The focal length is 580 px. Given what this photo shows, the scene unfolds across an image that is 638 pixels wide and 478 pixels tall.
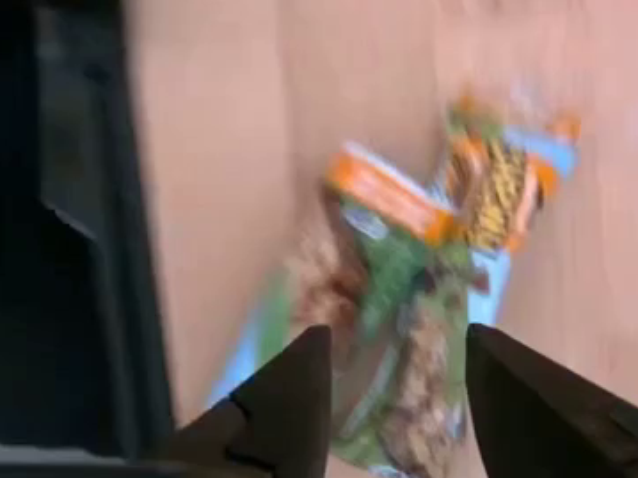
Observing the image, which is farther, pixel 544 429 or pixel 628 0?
pixel 628 0

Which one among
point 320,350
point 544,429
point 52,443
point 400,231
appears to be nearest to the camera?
point 544,429

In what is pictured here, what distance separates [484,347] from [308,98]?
0.106 metres

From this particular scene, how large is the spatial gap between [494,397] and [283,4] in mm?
134

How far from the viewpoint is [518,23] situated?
6.69 inches

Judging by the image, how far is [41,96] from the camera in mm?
181

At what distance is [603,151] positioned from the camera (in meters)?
0.170

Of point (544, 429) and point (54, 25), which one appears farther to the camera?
point (54, 25)

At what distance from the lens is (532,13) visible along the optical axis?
170mm

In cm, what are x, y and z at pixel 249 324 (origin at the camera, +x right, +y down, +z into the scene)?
(-2.1, 2.6, 17.9)

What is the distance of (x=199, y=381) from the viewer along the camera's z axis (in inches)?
7.15

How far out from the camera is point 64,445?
189 millimetres

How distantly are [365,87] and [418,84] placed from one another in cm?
1.6

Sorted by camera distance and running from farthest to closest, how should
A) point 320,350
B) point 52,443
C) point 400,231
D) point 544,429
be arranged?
point 52,443 > point 400,231 > point 320,350 > point 544,429

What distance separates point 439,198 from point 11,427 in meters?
0.156

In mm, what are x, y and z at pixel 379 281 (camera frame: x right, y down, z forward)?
(17, 12, 163)

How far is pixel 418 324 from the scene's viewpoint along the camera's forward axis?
161 millimetres

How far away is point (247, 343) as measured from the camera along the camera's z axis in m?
0.171

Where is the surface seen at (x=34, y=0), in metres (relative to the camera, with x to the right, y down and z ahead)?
(-0.087, -0.073, 0.180)

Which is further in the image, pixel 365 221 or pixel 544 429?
pixel 365 221

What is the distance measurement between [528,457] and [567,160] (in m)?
0.117

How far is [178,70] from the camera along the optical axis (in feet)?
0.582

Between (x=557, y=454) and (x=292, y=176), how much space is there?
12.3 cm
